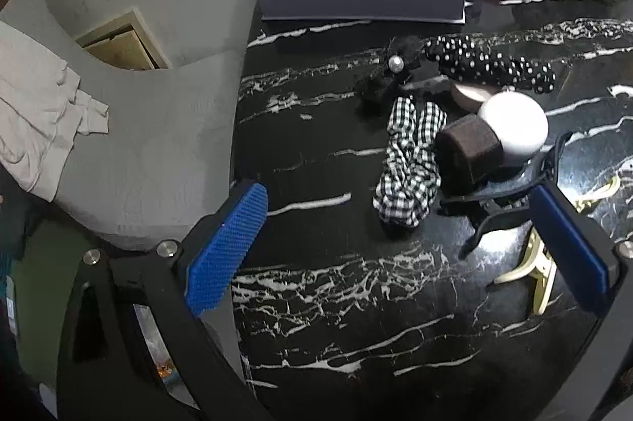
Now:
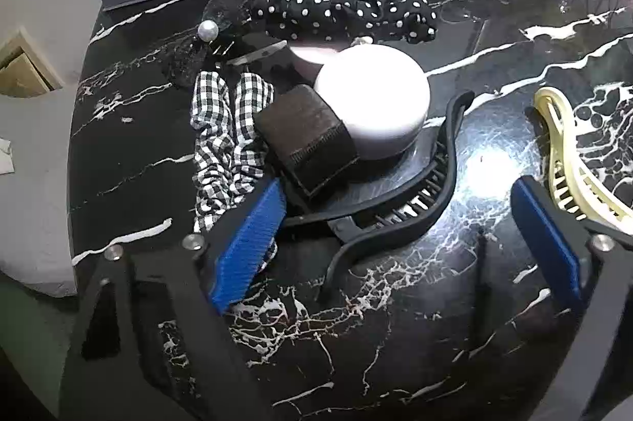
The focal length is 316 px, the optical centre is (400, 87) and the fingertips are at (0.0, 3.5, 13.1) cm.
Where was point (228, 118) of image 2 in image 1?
[413, 129]
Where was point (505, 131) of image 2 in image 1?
[588, 161]
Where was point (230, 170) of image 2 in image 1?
[409, 161]
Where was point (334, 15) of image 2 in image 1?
[492, 69]
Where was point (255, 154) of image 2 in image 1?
[428, 153]
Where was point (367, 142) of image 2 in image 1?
[510, 155]
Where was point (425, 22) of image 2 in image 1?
[549, 81]
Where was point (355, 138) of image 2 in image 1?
[505, 152]
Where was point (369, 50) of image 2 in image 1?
[513, 96]
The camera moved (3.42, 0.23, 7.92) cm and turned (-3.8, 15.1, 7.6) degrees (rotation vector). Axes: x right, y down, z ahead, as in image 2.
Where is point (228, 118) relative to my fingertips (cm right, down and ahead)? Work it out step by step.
Match in image 1: (413, 129)
Lens distortion: too large to triangulate
Depth by eye ≈ 12.9 cm
Right of the camera ≈ -7.9 cm
Down from the camera ≈ 1.4 cm
Offset = (right, down, depth) − fingertips = (-7.9, 1.4, 12.9) − (0.0, 3.5, 13.1) = (-7.9, -2.1, -0.2) cm
Between the fingers? no
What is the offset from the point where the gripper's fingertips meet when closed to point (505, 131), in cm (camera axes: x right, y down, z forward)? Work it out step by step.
Match in image 1: (588, 161)
Lens distortion: too large to triangulate
Depth by eye ≈ 16.2 cm
Right of the camera ≈ 5.6 cm
Down from the camera ≈ 2.4 cm
Offset = (right, down, depth) − fingertips = (5.6, 2.4, 16.2) − (0.0, 3.5, 13.1) = (5.6, -1.1, 3.1) cm
Between the fingers? no
